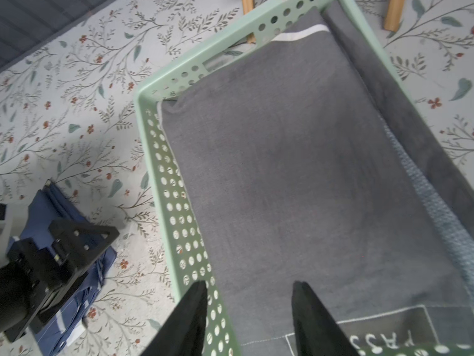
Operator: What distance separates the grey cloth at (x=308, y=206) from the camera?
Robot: ~19.3 centimetres
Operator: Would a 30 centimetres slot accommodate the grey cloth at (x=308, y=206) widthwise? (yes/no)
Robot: yes
